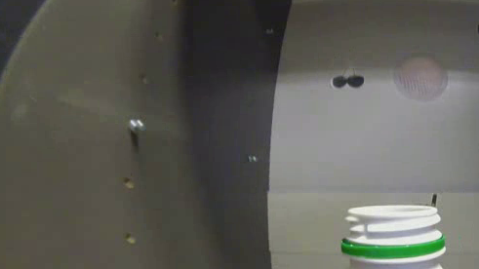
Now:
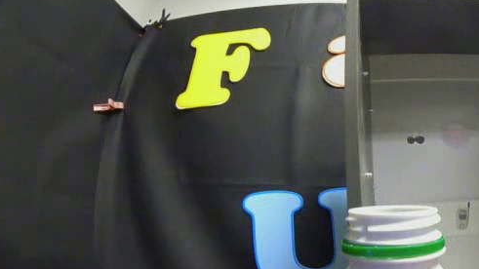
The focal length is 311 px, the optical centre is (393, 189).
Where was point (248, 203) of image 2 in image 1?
hidden
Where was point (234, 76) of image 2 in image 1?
hidden
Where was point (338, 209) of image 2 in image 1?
hidden
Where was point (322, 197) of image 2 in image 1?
hidden
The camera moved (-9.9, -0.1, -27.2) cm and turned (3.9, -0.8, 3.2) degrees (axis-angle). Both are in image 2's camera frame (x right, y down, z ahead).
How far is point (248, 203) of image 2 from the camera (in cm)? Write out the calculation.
Same point in image 1: hidden, so can't triangulate
Depth ~ 72.7 cm
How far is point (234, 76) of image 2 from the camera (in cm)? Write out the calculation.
Same point in image 1: hidden, so can't triangulate
Depth ~ 77.5 cm
